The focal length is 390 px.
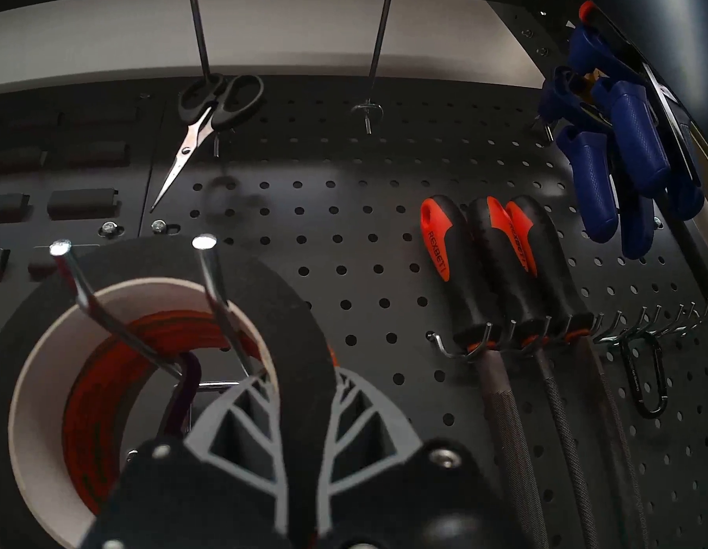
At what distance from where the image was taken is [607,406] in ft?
0.680

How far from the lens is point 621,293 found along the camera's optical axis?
0.287 metres

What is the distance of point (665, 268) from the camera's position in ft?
1.021

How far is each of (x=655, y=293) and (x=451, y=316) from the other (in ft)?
0.632

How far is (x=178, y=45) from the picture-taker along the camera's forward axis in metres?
0.542

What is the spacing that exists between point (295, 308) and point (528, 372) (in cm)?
18.6

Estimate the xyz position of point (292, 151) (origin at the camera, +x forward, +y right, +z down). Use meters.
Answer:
(0.305, -0.048, -0.100)

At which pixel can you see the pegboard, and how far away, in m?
(377, 236), 0.275 m

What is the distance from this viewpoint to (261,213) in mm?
270

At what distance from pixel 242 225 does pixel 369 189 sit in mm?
101

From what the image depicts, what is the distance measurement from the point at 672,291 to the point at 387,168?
0.842ft

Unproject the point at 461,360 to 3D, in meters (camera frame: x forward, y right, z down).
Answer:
(0.238, 0.066, 0.052)

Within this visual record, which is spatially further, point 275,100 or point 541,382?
point 275,100

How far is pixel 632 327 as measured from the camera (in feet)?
0.811

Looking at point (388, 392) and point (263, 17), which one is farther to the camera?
point (263, 17)

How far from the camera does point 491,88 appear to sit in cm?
39.2

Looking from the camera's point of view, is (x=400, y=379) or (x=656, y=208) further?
(x=656, y=208)

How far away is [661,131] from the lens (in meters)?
0.226
